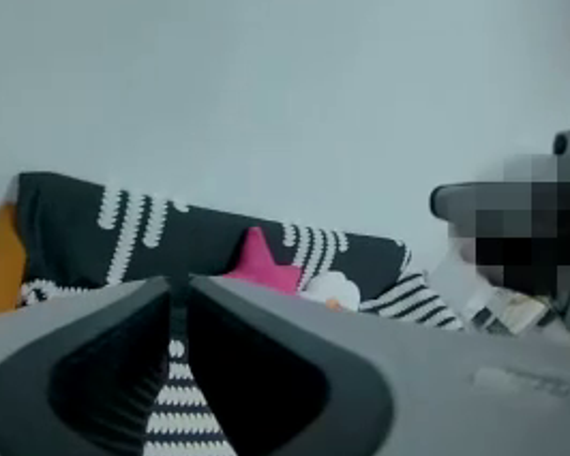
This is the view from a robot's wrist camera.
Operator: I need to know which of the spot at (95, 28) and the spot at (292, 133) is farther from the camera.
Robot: The spot at (292, 133)
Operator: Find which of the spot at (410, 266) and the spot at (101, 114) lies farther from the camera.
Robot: The spot at (410, 266)
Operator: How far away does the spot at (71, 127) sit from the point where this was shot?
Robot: 0.624 m
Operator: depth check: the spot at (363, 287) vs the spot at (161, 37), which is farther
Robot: The spot at (363, 287)
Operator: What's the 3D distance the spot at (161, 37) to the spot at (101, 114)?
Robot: 0.238 m
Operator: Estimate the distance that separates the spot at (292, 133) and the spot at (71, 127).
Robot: 0.610 m
